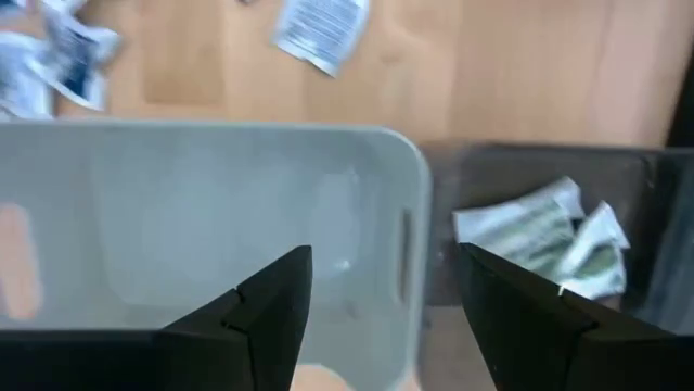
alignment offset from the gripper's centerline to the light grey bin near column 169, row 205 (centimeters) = 12 to the left, 3 down
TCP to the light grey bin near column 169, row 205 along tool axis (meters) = 0.11
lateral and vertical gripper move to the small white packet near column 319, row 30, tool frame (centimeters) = 3 to the left, 7 up
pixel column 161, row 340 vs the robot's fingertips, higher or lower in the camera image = lower
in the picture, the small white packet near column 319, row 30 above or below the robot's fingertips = above
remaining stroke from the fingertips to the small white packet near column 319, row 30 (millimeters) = 129
